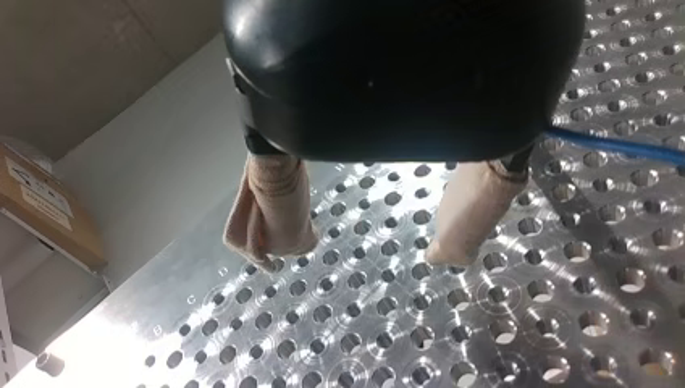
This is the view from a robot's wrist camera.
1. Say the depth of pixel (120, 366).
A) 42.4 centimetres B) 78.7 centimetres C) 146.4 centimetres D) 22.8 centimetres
D
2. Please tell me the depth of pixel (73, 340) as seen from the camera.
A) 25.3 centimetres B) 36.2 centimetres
A
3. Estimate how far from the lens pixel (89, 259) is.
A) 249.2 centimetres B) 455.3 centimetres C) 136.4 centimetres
C
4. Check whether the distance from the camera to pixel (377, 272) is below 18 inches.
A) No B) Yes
B
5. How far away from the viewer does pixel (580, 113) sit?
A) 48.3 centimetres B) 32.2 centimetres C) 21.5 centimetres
C
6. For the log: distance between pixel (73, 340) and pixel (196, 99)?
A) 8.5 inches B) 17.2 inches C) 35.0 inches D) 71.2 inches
D
